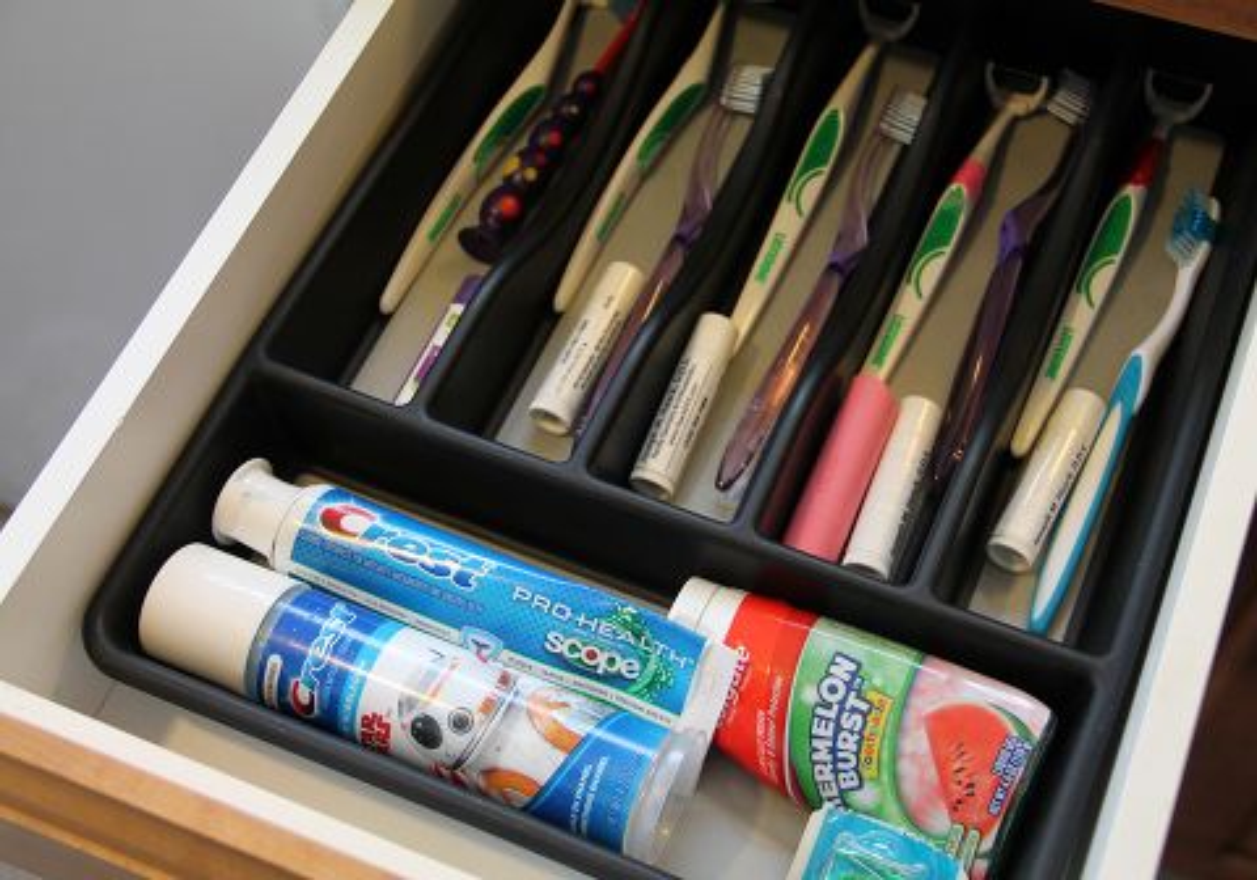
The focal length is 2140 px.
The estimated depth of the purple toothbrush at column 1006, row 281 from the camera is 0.72 m.
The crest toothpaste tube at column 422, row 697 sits 0.64 m from the camera.
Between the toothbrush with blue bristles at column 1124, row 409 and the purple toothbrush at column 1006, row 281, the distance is 0.06 m.
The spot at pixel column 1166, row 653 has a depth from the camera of 0.61 m.
